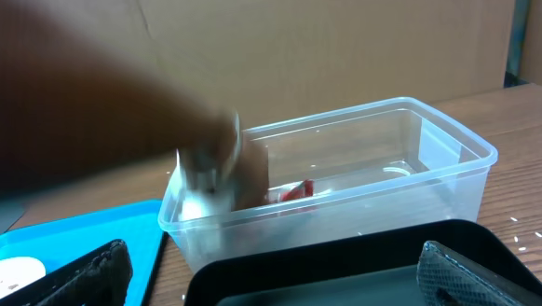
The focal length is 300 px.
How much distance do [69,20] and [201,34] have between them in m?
0.226

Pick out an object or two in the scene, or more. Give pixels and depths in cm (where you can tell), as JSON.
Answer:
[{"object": "napkin", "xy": [203, 177], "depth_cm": 27.5}, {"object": "red wrapper", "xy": [295, 191]}]

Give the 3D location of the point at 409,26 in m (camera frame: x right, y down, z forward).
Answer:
(0.255, -0.233, 0.546)

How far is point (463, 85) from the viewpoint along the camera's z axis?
60.6 centimetres

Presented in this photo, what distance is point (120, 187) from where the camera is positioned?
0.572m

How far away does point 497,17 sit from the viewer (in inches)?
21.43

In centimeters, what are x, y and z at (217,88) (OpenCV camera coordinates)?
(-10.3, -12.6, 58.4)

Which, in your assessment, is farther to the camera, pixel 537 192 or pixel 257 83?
pixel 257 83

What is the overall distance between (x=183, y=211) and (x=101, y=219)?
0.754ft

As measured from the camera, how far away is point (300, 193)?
40.1cm

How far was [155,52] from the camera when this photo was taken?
21.54 inches

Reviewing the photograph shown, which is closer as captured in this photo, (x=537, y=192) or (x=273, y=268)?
(x=273, y=268)

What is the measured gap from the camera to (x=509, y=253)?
224mm

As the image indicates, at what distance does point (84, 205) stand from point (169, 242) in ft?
0.789

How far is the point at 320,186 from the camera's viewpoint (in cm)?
43.9

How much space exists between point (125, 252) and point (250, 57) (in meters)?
0.510

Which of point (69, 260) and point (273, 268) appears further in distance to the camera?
point (69, 260)

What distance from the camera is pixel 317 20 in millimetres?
535
